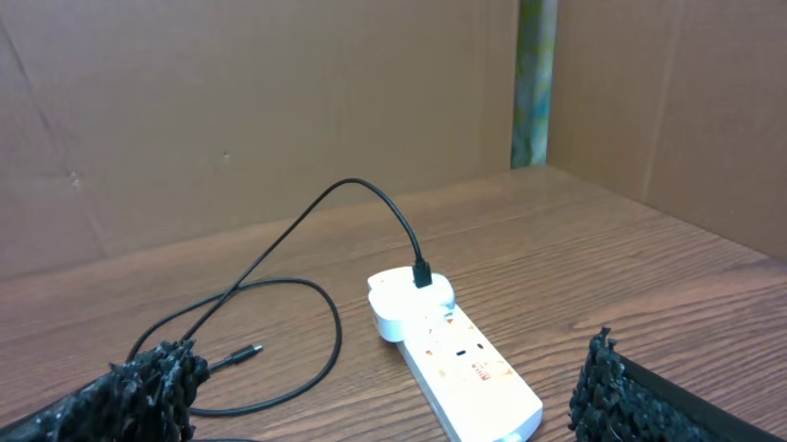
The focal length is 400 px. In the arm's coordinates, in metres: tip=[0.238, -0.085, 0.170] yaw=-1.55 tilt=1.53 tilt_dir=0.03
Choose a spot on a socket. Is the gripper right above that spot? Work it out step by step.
Socket: pixel (461, 361)
Spot straight below the gripper: below the picture
Gap right in the picture ~ 0.038 m
Gap up in the picture ~ 0.150 m
Picture right, in the arm's axes = (cos(yaw), sin(yaw)) = (cos(-1.55), sin(-1.55)) = (0.021, -1.000)
Picture up, in the arm's axes = (-sin(yaw), cos(yaw)) = (1.000, 0.021)
Move = gap right * picture right + gap up * picture up = 0.038 * (0.021, -1.000) + 0.150 * (1.000, 0.021) = (0.151, -0.035) m
New position = tip + move = (0.238, -0.085) + (0.151, -0.035) = (0.389, -0.120) m
Length of the move = sqrt(0.151**2 + (-0.035)**2) = 0.155 m
Lined up (within 0.02 m)? 0.155 >= 0.02, so no
